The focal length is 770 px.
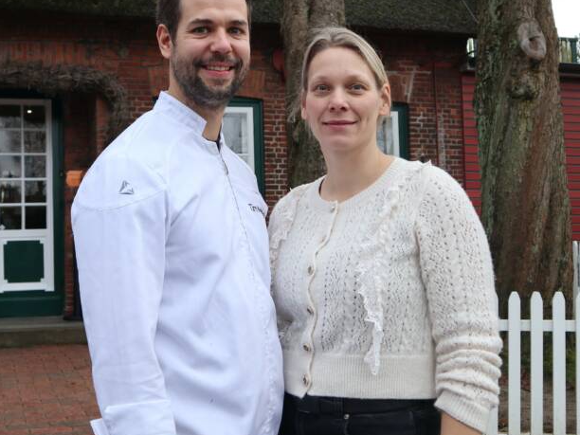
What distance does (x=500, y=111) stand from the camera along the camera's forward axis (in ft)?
23.1

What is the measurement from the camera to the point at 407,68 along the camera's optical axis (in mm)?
11817

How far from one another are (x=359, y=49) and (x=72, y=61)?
8731 mm

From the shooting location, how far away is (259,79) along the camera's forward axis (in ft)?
35.8

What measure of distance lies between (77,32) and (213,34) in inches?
347

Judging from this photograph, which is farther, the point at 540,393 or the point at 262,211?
the point at 540,393

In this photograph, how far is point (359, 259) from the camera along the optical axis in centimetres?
187

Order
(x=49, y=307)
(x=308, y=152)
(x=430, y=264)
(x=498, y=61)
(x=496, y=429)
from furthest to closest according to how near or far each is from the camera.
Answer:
(x=49, y=307) → (x=498, y=61) → (x=308, y=152) → (x=496, y=429) → (x=430, y=264)

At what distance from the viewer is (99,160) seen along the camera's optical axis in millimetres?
1673

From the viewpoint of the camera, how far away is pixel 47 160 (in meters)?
10.4

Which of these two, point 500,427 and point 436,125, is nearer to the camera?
point 500,427

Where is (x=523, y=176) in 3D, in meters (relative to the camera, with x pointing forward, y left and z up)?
(6.96, -2.03, 0.36)

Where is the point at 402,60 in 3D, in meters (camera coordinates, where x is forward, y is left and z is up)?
(11.79, -1.67, 2.36)

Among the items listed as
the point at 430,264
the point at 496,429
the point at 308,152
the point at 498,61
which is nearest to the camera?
the point at 430,264

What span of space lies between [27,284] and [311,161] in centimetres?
585

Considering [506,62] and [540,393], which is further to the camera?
[506,62]

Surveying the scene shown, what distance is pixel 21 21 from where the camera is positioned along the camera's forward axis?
9.74 m

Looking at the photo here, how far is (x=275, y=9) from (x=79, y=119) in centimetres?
308

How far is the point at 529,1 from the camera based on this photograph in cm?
702

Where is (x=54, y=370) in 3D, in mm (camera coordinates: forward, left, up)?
(7976, 2471, -1603)

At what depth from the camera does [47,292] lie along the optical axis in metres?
10.4

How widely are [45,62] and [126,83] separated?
110cm

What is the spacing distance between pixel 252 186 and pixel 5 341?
26.3 feet
